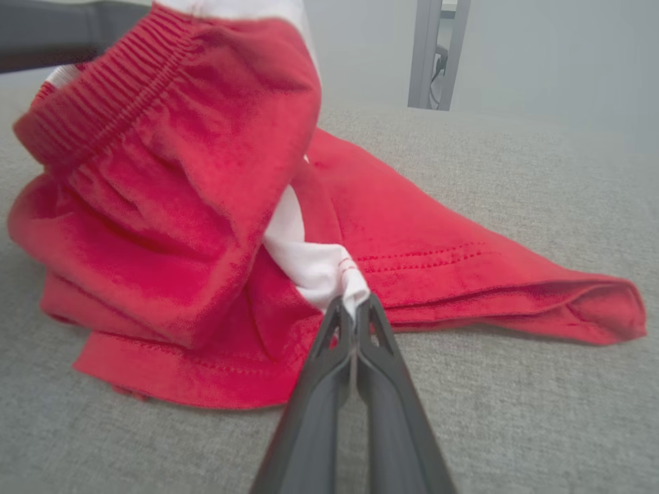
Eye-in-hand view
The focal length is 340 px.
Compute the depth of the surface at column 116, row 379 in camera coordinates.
10.5 cm
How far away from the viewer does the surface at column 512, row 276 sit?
10.6 cm
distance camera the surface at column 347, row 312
9.1 cm
